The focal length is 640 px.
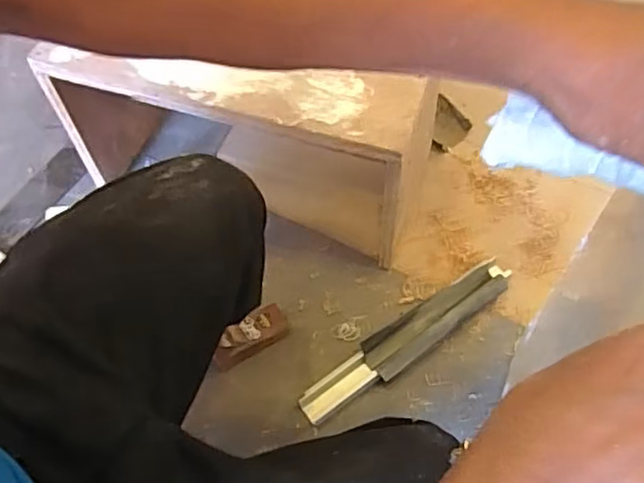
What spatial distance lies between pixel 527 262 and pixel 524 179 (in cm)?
14.9

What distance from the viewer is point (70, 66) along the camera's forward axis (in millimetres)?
801

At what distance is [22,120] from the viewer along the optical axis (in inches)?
42.05

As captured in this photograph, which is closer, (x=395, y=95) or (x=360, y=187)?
(x=395, y=95)

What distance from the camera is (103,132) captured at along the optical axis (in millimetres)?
931

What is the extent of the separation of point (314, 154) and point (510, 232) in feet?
1.04

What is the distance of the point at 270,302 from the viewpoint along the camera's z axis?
35.20 inches

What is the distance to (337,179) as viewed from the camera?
99.1cm

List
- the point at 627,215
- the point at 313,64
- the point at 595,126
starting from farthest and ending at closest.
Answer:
1. the point at 627,215
2. the point at 313,64
3. the point at 595,126

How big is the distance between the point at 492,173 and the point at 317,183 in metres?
0.27

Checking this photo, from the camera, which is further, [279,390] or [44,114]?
[44,114]

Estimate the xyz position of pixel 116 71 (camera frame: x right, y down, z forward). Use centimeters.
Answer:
(-22.6, -18.5, 78.7)

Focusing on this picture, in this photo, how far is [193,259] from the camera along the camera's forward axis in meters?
0.58

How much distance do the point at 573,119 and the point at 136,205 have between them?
40.7cm

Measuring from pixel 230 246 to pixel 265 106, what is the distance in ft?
0.76

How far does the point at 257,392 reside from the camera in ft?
2.66

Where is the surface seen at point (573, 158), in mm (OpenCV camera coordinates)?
(143, -46, 360)

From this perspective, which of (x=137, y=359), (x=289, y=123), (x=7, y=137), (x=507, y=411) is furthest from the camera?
(x=7, y=137)

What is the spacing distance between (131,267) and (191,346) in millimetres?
83

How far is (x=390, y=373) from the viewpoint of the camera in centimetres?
81.1

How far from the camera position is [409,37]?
0.31 meters

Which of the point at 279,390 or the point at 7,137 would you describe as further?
the point at 7,137

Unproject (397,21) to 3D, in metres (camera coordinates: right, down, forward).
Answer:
(0.035, -0.097, 0.304)
